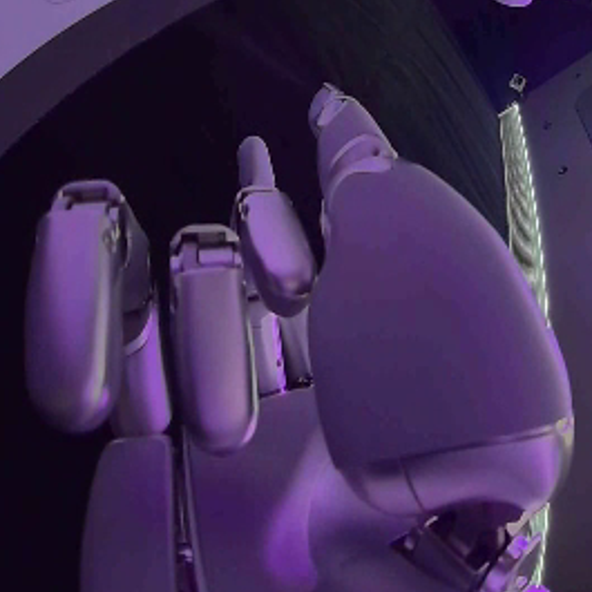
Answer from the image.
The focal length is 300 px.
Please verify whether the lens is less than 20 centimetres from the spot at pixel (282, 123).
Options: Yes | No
No
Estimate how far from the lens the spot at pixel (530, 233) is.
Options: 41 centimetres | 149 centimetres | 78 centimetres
149 centimetres
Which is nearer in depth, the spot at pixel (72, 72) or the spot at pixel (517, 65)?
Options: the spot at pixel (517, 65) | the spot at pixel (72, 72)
the spot at pixel (72, 72)
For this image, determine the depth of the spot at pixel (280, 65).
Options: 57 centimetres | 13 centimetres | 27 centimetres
57 centimetres
